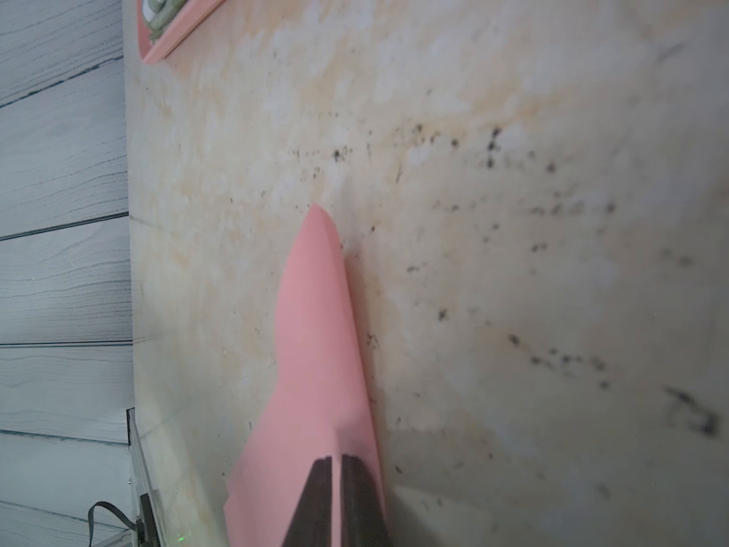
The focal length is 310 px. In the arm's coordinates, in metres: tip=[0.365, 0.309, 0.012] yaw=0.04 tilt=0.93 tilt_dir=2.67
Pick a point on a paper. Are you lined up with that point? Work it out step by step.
Paper: at (314, 330)
Going straight down, the gripper lands at: (352, 459)
Error right in the picture ~ -0.011 m
Error up in the picture ~ 0.038 m
Picture right, in the arm's axes = (cos(yaw), sin(yaw)) = (cos(0.04), sin(0.04)) = (0.999, 0.040)
Picture up, in the arm's axes = (-sin(yaw), cos(yaw)) = (-0.040, 0.999)
Move = error right * picture right + error up * picture up = -0.011 * (0.999, 0.040) + 0.038 * (-0.040, 0.999) = (-0.013, 0.038) m
Target = tip + move = (0.365, 0.309) + (-0.013, 0.038) = (0.352, 0.347) m
Length of the move = sqrt((-0.013)**2 + 0.038**2) = 0.040 m
Lined up (within 0.02 m)? 0.040 >= 0.02, so no
